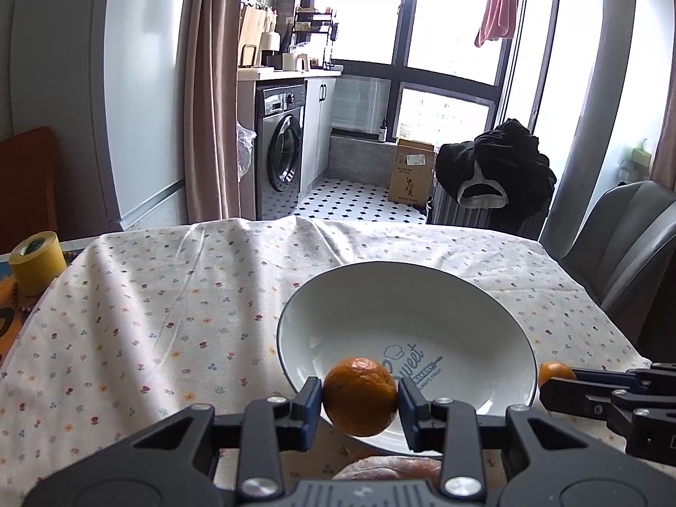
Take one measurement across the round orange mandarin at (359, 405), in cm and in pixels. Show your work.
Actual size: about 3.5 cm
Edge pixels: (359, 357), (359, 437)
Size in pixels = 437 - 357 = 80 px
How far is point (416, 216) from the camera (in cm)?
235.1
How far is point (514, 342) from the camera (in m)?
0.285
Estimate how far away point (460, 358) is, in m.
0.299
